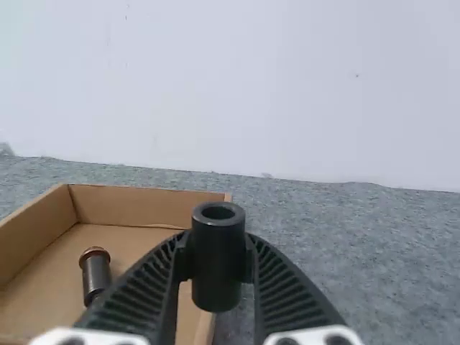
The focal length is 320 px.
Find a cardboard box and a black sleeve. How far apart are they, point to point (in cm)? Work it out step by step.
Cardboard box: at (143, 207), depth: about 29.1 cm
Black sleeve: at (218, 268), depth: about 11.2 cm
Offset across the image: about 7.8 cm
Depth offset = 29.1 - 11.2 = 17.9 cm
Distance = sqrt(offset across the image^2 + depth offset^2) = sqrt(7.8^2 + 17.9^2) = 19.5 cm
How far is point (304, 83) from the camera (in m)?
0.37
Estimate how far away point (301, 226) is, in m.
0.30
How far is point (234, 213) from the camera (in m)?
0.12
